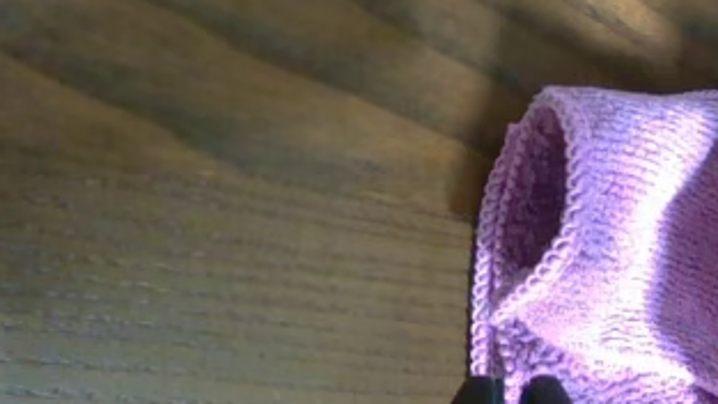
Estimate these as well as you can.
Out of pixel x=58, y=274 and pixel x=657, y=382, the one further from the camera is pixel x=657, y=382.
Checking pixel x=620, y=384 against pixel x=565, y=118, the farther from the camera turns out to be pixel x=620, y=384.
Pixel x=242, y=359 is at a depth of 14.9 centimeters.
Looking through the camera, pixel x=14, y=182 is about 12.8 centimeters away.
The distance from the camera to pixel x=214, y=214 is 14.1 centimeters.
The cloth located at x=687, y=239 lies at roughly 13.5 centimeters from the camera.
